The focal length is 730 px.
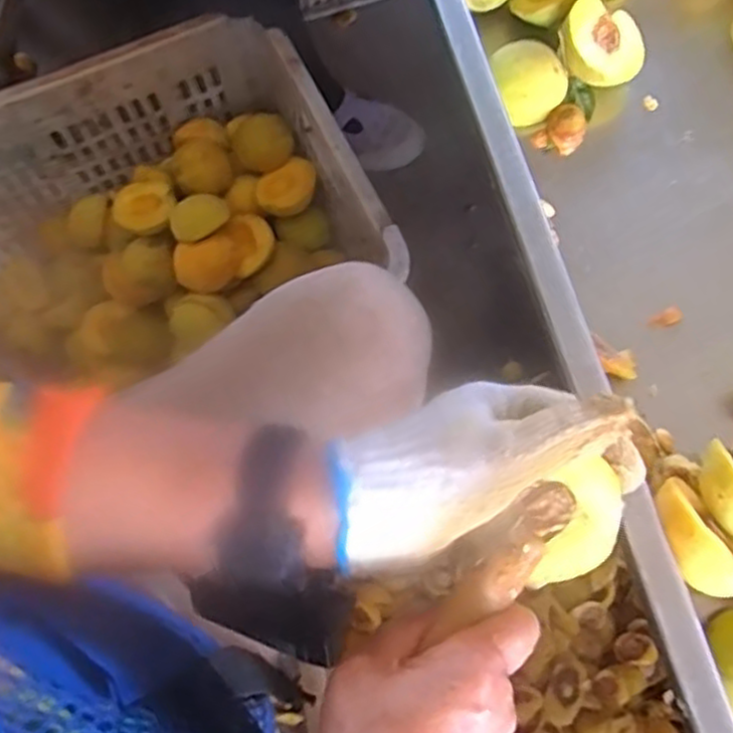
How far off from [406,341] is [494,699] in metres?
0.224

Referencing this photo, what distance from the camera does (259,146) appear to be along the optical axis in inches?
30.93

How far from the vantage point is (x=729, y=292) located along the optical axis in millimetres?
469

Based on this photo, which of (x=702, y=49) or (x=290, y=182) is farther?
(x=290, y=182)

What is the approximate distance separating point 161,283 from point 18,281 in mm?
216

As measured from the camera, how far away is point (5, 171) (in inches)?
30.04

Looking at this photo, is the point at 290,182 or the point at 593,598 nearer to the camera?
the point at 593,598

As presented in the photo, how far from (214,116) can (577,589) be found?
2.061 ft

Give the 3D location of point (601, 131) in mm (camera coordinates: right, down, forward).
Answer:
(168, -168, 506)

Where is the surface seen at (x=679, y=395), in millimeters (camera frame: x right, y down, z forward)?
(195, 18, 446)

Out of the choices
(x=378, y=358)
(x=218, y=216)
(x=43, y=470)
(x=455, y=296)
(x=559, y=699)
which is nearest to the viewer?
(x=43, y=470)

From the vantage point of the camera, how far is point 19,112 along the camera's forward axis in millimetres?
702

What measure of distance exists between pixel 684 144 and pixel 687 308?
0.421 ft

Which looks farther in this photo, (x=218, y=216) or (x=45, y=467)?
(x=218, y=216)

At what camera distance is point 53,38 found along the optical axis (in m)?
1.015

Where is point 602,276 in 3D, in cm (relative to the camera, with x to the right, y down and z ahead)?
(15.8, -6.1, 47.8)

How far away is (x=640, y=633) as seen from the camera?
652mm

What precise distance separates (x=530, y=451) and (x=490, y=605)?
0.063 m

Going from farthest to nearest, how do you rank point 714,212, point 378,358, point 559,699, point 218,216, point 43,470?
point 218,216 > point 559,699 > point 714,212 > point 378,358 > point 43,470

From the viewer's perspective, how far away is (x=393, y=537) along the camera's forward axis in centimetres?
28.7

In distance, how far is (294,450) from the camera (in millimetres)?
296

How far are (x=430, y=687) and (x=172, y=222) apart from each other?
1.859ft

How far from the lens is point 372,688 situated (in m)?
0.276
